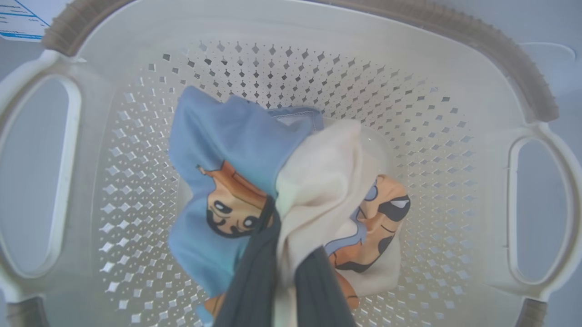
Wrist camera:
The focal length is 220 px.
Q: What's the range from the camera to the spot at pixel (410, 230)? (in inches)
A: 8.0 in
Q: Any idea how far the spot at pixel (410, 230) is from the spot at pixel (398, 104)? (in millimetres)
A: 116 mm
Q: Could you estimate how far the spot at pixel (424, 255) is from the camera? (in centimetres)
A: 18.5 cm
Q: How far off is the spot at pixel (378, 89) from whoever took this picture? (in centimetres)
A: 19.7 cm
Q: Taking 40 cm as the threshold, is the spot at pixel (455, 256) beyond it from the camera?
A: No
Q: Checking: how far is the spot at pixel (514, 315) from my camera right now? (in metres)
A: 0.115 m
